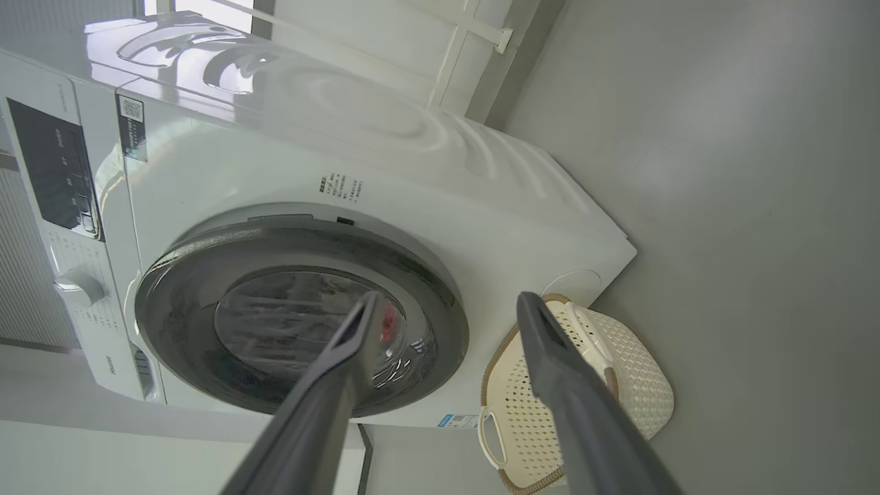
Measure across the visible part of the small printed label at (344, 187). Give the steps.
Physical size ≈ 4.6 cm
Endpoints: (321, 180), (360, 192)
Apparent size = √((360 - 321)² + (192 - 180)²) = 41 px
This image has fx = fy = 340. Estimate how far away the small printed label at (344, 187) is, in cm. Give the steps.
Depth = focal length × physical size / apparent size = 340 × 4.6 / 41 = 38.1 cm
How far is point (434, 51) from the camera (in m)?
1.17
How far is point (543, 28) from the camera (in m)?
1.00
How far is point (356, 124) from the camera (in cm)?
47.9
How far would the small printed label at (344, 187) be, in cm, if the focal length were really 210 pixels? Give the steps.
Depth = focal length × physical size / apparent size = 210 × 4.6 / 41 = 23.6 cm
